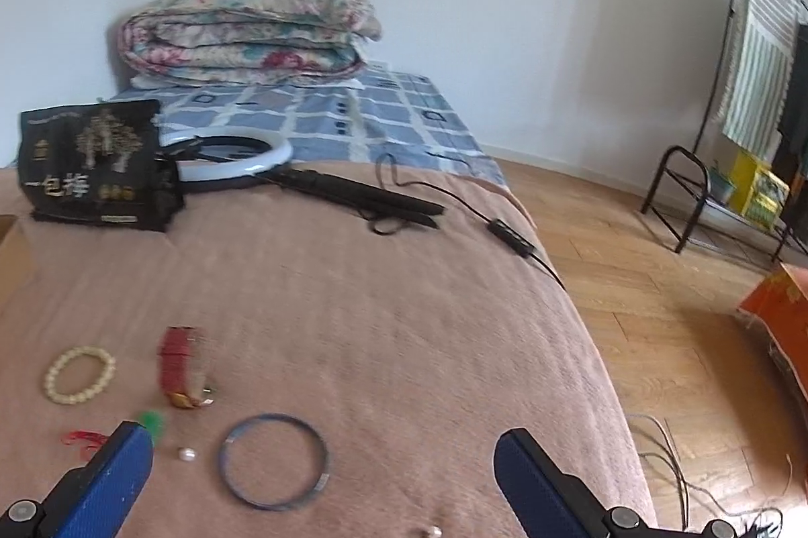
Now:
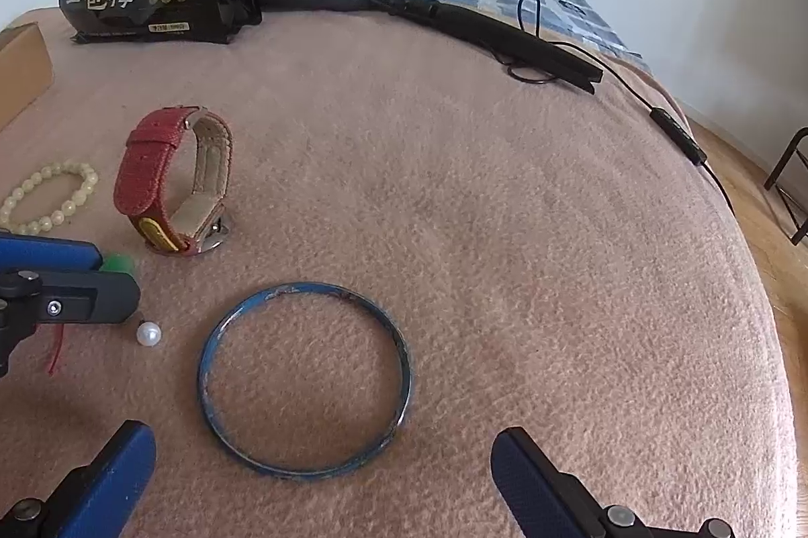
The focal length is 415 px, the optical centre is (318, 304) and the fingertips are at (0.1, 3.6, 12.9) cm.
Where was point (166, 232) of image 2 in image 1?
[188, 399]
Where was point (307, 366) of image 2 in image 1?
[275, 456]
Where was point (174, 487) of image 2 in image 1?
[221, 527]
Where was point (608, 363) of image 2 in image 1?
[439, 424]
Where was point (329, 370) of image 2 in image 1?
[286, 456]
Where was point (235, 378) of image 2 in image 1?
[240, 469]
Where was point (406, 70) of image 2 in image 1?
[298, 247]
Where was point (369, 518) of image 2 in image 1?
[322, 519]
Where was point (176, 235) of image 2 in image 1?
[192, 400]
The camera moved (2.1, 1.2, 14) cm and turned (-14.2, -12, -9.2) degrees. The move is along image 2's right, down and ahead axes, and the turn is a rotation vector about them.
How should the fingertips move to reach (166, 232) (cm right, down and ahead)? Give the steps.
Match in image 1: (188, 399)
Lens distortion: small
With the camera's turn undone = (188, 399) rotated by (14.2, 12, 9.2) degrees = (276, 279)
Disparity in x = 276 - 166 = 110 px
Pixels from centre = 276 - 318 = -42 px
Depth = (focal length * move right - pixels from centre * move ahead) / disparity = (415 * 2.1 - (-42) * 14) / 110 = (871.5 - (-588)) / 110 = 1459.5 / 110 = 13.3 cm
Right of the camera ≈ -5.2 cm
Down from the camera ≈ -2.5 cm
Offset = (right, down, depth) - fingertips = (-5.2, -2.5, 13.3) - (0.1, 3.6, 12.9) = (-5.3, -6.1, 0.4) cm
Between the fingers? no
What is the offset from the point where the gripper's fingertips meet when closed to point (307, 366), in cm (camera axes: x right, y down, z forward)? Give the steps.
Match in image 1: (275, 456)
Lens distortion: too large to triangulate
Estimated depth ≈ 13.7 cm
Right of the camera = (x - centre x) * depth / focal length = (307 - 318) * 13.7 / 415 = -0.4 cm
Down from the camera = (y - centre y) * depth / focal length = (366 - 304) * 13.7 / 415 = 2.0 cm
Offset = (right, down, depth) - fingertips = (-0.4, 2.0, 13.7) - (0.1, 3.6, 12.9) = (-0.5, -1.6, 0.8) cm
Between the fingers? maybe
